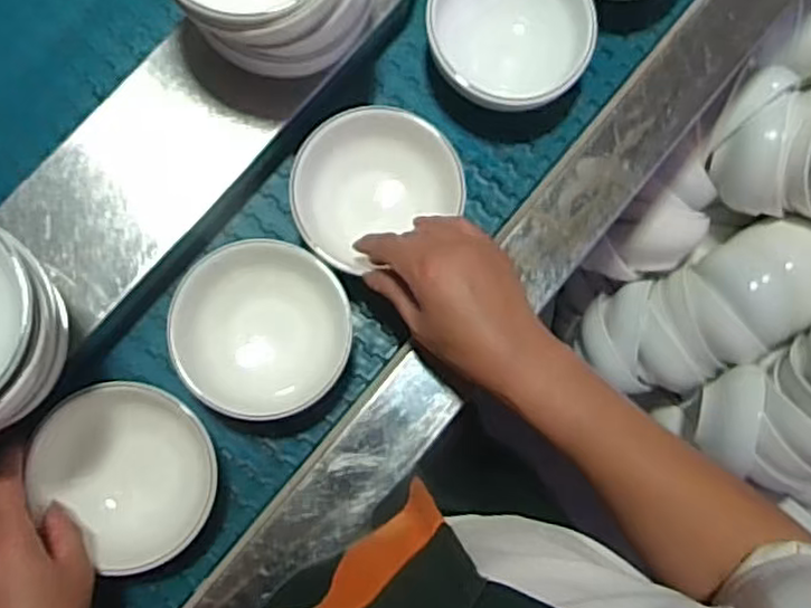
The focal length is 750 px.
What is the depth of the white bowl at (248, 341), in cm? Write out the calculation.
Edges: (166, 330), (353, 329)
True size ≈ 12.4 cm
Size in pixels = √((353 - 166)² + (330 - 329)²) = 187 px
Depth = focal length × true size / size in pixels = 750 × 12.4 / 187 = 49.7 cm
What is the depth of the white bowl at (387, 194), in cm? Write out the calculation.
Edges: (300, 236), (450, 143)
True size ≈ 12.1 cm
Size in pixels = √((450 - 300)² + (236 - 143)²) = 176 px
Depth = focal length × true size / size in pixels = 750 × 12.1 / 176 = 51.6 cm
